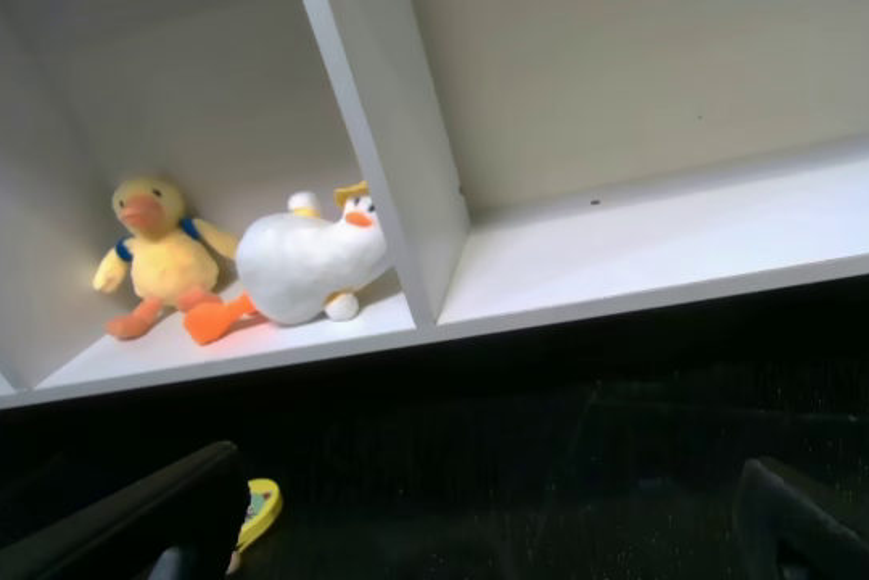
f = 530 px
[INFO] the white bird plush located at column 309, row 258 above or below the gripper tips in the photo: above
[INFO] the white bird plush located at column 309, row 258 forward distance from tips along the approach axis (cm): 23.5
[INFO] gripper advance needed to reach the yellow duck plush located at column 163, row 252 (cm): 31.8
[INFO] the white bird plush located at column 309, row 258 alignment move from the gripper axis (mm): left 126, down 67
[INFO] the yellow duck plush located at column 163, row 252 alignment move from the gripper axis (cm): left 28.2, down 10.0
